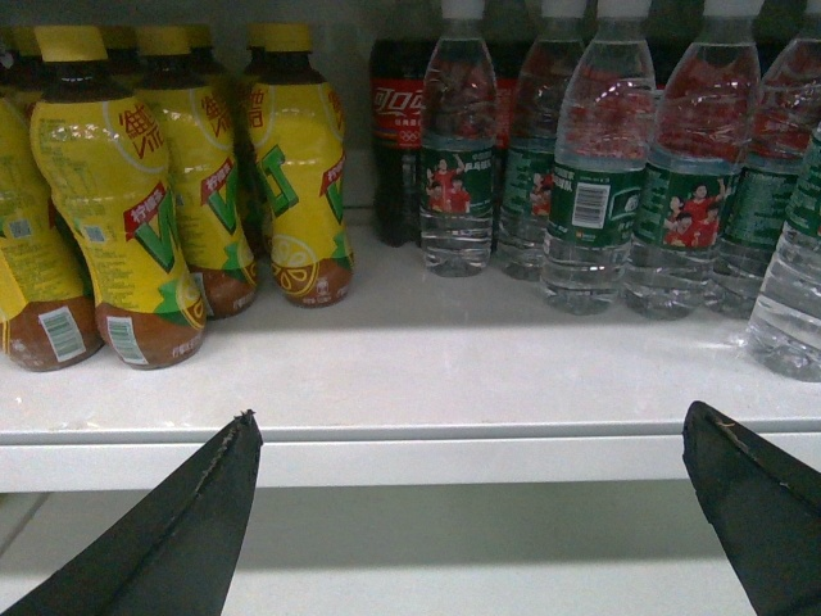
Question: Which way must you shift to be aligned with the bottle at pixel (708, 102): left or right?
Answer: right

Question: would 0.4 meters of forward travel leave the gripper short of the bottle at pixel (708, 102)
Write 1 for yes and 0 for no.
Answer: 0

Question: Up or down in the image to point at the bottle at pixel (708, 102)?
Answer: up

